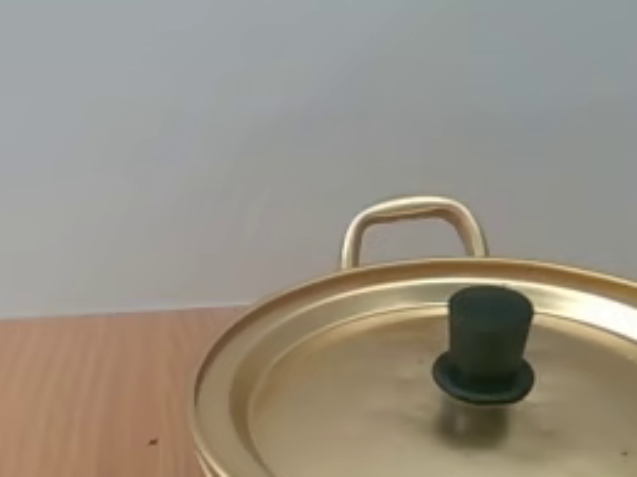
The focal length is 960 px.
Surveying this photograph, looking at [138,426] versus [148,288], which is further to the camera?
[148,288]

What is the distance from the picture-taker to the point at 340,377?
11.77 inches

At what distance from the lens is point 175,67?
439 mm

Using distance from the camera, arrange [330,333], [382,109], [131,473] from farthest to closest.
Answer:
[382,109] > [131,473] > [330,333]

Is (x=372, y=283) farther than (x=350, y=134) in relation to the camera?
No

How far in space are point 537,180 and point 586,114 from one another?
1.42 inches

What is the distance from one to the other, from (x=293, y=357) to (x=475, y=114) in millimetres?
190

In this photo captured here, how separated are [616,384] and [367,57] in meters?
0.209

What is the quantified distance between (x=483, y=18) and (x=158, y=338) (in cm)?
20.6

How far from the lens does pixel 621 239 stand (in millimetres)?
497

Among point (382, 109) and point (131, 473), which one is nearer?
point (131, 473)

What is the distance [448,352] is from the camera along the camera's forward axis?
0.925ft

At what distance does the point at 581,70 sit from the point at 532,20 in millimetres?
33

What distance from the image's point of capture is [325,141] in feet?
1.514

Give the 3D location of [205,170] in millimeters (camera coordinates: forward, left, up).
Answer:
(462, 55, 32)

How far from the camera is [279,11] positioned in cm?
43.3

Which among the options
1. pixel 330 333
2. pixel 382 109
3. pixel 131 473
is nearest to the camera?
pixel 330 333

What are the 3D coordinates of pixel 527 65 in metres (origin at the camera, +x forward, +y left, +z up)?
(0.454, -0.090, 0.075)

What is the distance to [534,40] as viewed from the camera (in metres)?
0.450

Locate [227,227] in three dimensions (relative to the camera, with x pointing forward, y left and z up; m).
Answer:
(0.476, 0.046, 0.005)

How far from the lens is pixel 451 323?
27.5 cm

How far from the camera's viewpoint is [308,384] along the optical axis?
0.974 ft

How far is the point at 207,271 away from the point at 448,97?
0.463ft
